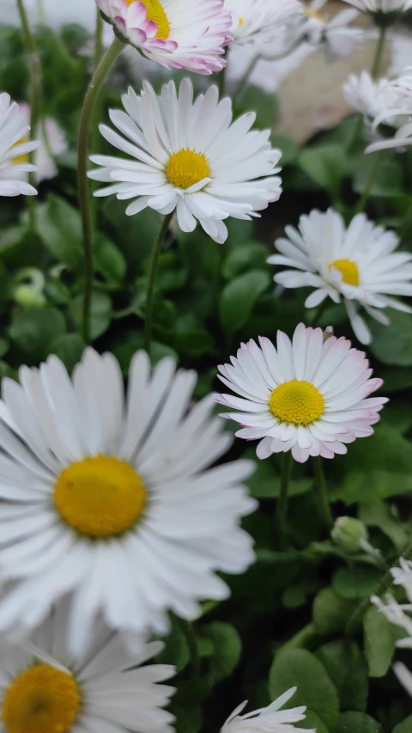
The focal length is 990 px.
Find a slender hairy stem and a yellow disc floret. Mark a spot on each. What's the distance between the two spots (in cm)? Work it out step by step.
Slender hairy stem: pixel (82, 172), depth: about 14.0 cm
Yellow disc floret: pixel (99, 496), depth: about 10.8 cm
Difference across the image: about 4.2 cm
Depth difference = 14.0 - 10.8 = 3.2 cm
Total distance = sqrt(difference across the image^2 + depth difference^2) = sqrt(4.2^2 + 3.2^2) = 5.3 cm
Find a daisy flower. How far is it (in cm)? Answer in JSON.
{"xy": [188, 158], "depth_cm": 14.1}
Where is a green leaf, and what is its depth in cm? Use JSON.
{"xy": [305, 683], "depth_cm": 13.3}
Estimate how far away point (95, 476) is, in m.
0.11
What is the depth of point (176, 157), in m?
0.14
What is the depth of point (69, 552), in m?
0.11
